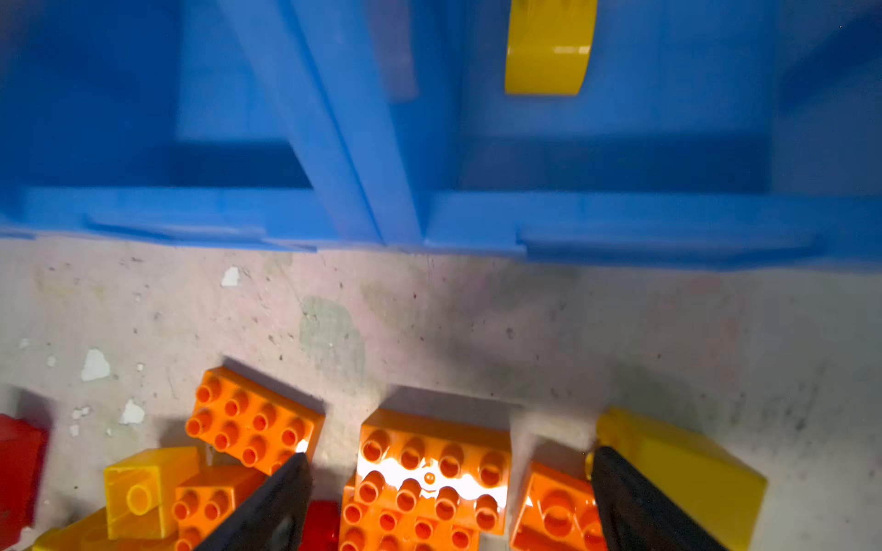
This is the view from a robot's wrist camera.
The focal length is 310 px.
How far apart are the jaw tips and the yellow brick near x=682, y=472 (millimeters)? approx. 81 mm
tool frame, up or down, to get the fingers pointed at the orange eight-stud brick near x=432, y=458 down
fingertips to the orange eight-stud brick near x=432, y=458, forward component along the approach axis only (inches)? approx. 0.9 in
